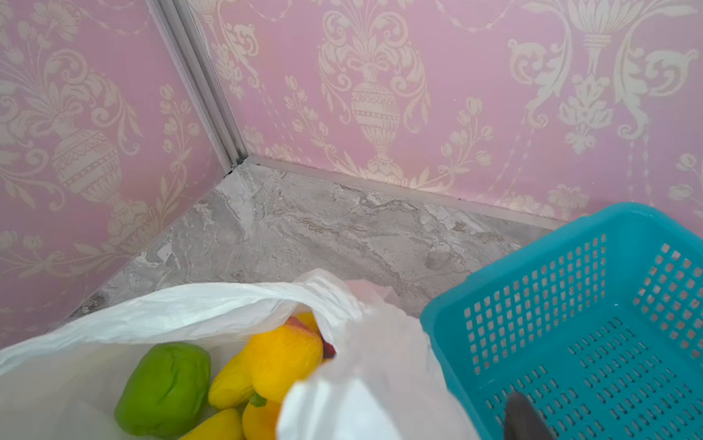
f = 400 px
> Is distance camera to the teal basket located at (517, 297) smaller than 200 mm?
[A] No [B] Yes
A
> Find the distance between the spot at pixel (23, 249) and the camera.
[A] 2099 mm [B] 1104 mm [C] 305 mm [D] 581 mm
D
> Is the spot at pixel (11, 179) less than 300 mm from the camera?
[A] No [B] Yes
A
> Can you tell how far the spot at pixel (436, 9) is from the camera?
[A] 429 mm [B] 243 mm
A
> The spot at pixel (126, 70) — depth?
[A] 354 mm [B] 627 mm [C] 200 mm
B
